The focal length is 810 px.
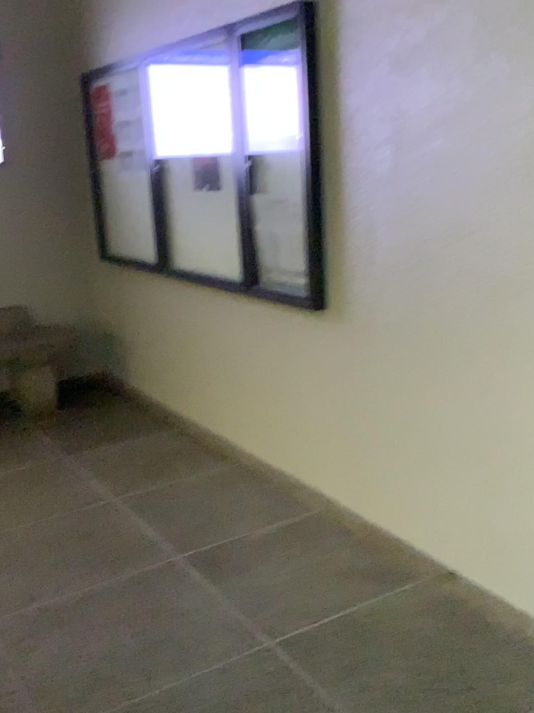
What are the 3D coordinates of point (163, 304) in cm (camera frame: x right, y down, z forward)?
(-58, -29, 457)

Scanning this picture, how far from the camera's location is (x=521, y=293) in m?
2.27

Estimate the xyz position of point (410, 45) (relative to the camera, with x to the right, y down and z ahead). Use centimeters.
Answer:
(45, -97, 249)

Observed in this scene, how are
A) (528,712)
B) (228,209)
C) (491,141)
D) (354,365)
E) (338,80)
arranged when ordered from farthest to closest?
(228,209) > (354,365) > (338,80) > (491,141) > (528,712)

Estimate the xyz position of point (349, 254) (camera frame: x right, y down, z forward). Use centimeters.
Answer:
(31, -37, 298)

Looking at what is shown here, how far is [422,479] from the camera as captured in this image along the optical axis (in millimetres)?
2815

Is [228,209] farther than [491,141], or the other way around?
[228,209]

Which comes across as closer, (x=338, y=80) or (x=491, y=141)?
(x=491, y=141)

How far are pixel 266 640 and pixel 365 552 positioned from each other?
25.3 inches

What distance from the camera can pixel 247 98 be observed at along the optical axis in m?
3.36

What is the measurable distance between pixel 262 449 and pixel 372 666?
62.0 inches

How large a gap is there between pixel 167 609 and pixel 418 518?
0.92 m

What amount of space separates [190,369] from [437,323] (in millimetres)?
2028

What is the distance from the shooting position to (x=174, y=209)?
13.8 feet

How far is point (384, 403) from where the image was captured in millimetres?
2939

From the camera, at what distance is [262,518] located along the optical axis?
132 inches

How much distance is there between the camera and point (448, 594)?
2689mm

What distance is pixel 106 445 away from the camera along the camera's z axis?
14.1ft

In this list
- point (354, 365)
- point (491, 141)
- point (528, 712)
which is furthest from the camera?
point (354, 365)

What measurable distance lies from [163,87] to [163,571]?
2414 mm

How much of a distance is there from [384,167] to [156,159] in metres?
1.92

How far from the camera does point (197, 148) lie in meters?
3.85

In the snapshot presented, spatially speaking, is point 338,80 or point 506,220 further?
point 338,80
